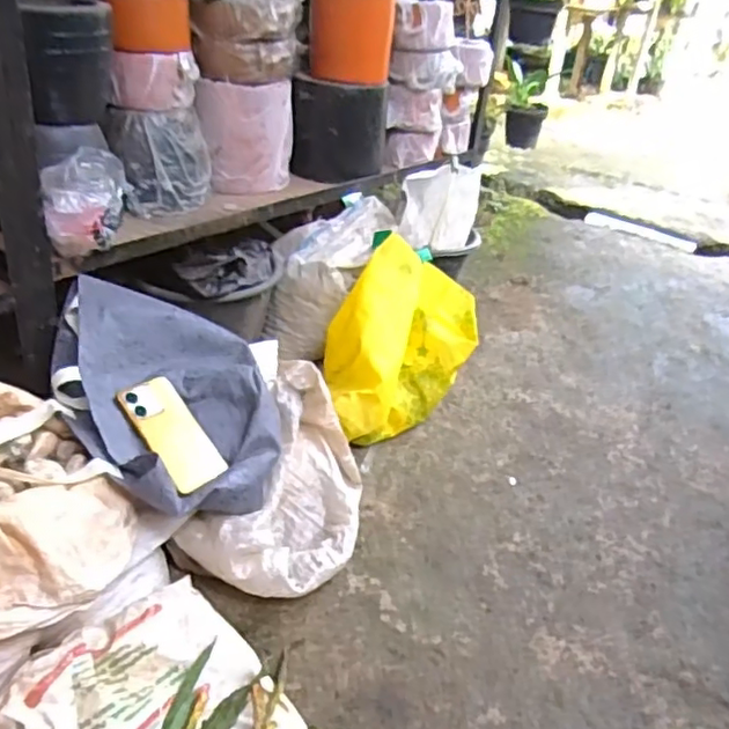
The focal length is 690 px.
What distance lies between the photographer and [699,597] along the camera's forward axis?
974 millimetres

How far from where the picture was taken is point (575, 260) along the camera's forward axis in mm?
1945

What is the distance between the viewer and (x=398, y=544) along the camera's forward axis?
3.278 ft

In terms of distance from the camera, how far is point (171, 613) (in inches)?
31.91

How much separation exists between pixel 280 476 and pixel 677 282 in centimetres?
143.8

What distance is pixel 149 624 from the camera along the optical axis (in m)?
0.796

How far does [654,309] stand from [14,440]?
1.451 metres

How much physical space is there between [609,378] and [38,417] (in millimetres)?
1085

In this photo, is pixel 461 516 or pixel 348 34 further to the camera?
pixel 348 34

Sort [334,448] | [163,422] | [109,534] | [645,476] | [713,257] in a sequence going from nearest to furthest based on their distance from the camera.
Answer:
[109,534] → [163,422] → [334,448] → [645,476] → [713,257]

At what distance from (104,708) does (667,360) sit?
1291mm

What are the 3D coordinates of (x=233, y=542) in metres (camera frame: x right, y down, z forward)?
(-0.162, 0.219, 0.845)

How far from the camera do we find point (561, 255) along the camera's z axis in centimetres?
198.5

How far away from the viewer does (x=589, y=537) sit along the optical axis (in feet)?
3.459

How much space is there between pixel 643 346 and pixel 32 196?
4.164ft

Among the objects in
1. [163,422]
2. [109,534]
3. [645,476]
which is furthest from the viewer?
[645,476]

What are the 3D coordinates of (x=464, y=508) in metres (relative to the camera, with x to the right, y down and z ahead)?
(0.156, 0.225, 1.070)

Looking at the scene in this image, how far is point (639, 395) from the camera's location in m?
1.385

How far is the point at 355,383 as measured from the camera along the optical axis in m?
1.148

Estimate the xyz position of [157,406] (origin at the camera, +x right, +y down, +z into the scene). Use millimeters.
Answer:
(-274, 56, 908)

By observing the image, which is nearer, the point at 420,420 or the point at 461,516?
the point at 461,516

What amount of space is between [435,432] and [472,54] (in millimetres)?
841
